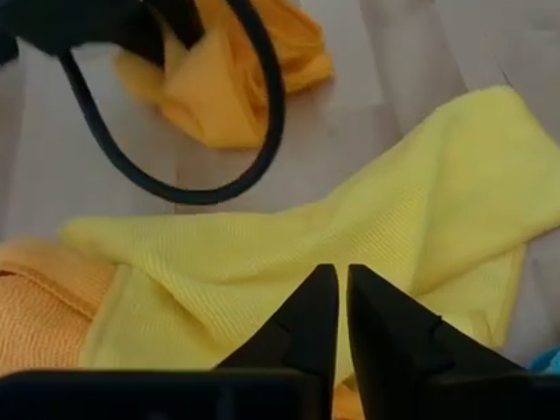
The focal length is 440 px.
| the yellow towel near (416, 222) to point (541, 368) dist | 0.083m |
| distance camera to the yellow towel near (416, 222) | 0.201m |
| depth order point (173, 273) vs point (451, 207) - farther | point (451, 207) |
| Euclidean distance point (173, 273) to point (162, 263) | 0.008m |
| est. distance point (191, 355) to point (451, 207) | 0.143m |
| measured depth of point (369, 285) | 0.090m |
